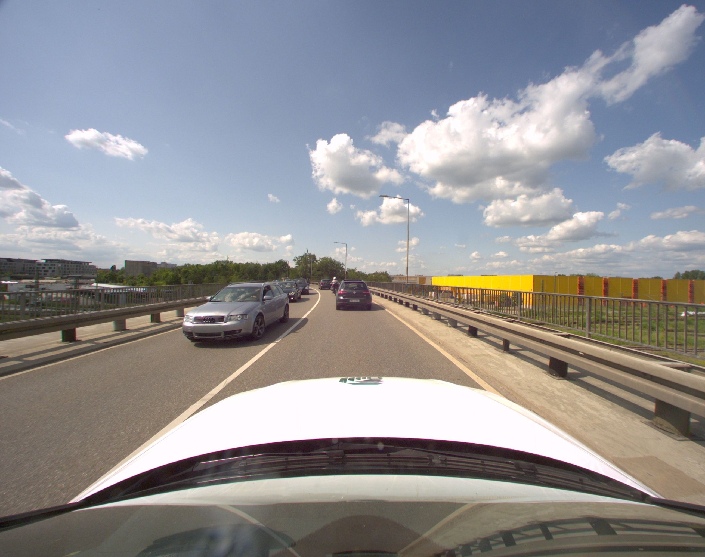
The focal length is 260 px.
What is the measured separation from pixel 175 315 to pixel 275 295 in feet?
16.7

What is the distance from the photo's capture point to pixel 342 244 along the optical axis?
5278cm

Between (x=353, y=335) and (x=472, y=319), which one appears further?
(x=353, y=335)

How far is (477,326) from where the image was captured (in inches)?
217

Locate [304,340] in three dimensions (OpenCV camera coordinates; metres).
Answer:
(-1.34, 1.58, 6.71)

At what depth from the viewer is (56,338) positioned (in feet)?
21.5

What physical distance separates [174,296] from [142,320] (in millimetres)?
5234

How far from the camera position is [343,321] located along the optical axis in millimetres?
9533

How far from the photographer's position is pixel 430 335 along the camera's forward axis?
22.3 ft

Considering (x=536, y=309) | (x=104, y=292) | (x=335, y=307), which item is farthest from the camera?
(x=335, y=307)

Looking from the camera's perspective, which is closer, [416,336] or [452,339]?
[452,339]

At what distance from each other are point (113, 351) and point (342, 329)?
5435 mm

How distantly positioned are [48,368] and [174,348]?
75.4 inches

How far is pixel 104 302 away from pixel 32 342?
4.29m

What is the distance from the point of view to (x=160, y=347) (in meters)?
6.17

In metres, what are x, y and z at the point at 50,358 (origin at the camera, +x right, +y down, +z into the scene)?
(-6.06, 1.58, 5.22)

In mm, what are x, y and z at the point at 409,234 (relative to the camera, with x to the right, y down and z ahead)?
(4633, -3726, 23662)

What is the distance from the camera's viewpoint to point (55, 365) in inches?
192

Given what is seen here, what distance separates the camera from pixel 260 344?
6224mm

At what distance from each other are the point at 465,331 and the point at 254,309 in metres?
5.50

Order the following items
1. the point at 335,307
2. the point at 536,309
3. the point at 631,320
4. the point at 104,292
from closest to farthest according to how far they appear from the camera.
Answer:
the point at 631,320
the point at 536,309
the point at 104,292
the point at 335,307

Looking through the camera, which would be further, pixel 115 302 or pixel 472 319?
pixel 115 302

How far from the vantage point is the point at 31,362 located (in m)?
4.97
